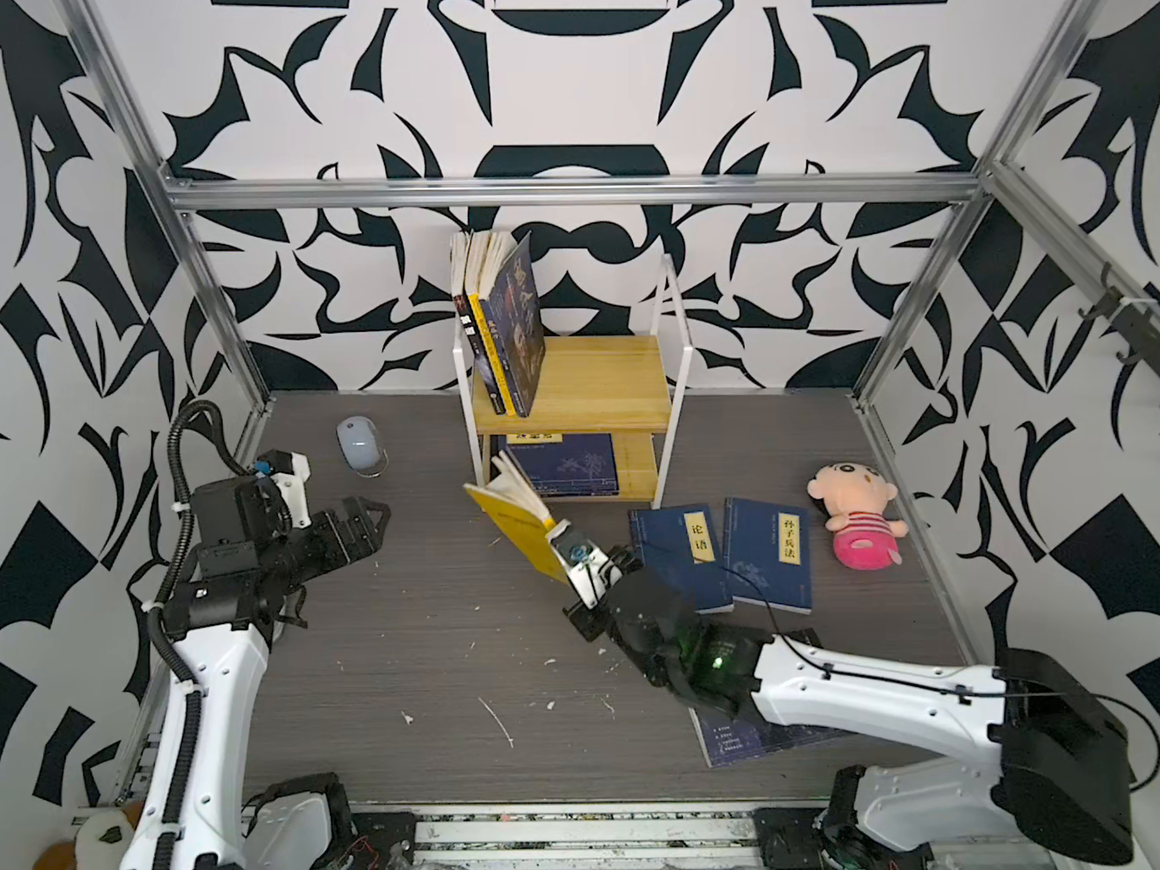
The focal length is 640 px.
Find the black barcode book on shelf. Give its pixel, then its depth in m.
(459, 242), 0.847 m
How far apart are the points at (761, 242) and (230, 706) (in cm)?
99.6
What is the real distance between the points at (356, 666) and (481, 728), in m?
0.198
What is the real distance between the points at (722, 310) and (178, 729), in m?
1.023
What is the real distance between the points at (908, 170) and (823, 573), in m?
0.625
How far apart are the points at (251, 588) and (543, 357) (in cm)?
58.5
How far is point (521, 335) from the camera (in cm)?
89.0
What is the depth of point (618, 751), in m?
0.827
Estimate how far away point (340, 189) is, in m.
0.965
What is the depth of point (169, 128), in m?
0.898
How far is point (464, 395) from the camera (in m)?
0.846
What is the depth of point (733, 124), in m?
0.906
